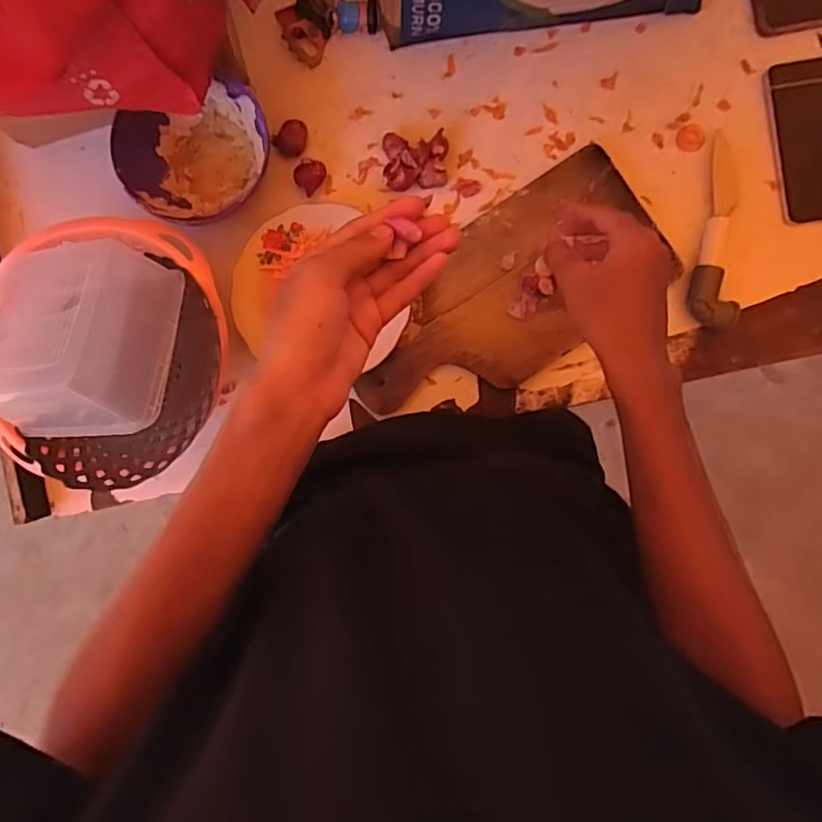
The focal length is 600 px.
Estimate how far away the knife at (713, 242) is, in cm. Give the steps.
Opposite edges: (716, 130), (716, 329)
Actual size across the line of sight ~ 20.1 cm
Apparent size = 329 - 130 = 199 px
Distance = focal length * actual size / apparent size = 600 * 20.1 / 199 = 60.6 cm
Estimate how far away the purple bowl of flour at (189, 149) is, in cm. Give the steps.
Opposite edges: (110, 151), (269, 151)
Actual size across the line of sight ~ 16.2 cm
Apparent size = 269 - 110 = 159 px
Distance = focal length * actual size / apparent size = 600 * 16.2 / 159 = 61.1 cm
